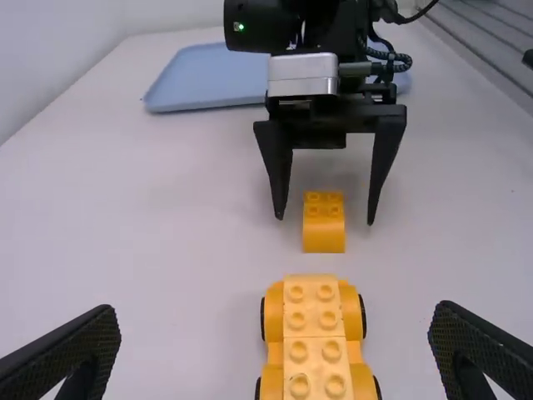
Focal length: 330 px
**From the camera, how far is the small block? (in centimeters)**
Roughly 24.5 cm.

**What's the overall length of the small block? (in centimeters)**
5.0 cm, roughly.

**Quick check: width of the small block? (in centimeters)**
About 3.1 cm.

